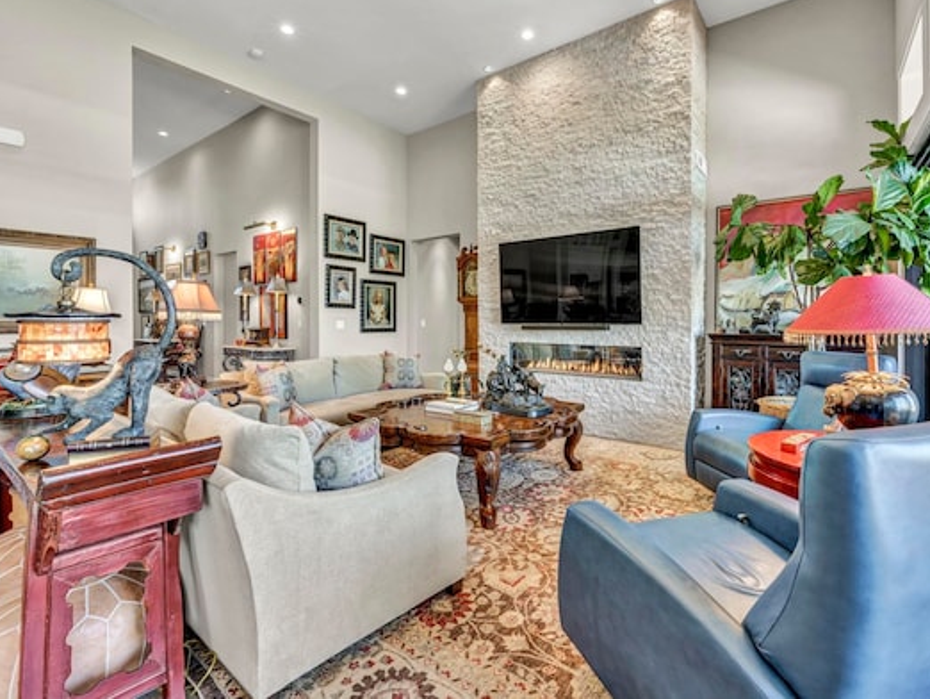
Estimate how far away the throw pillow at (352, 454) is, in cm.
169.3
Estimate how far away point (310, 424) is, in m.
1.83
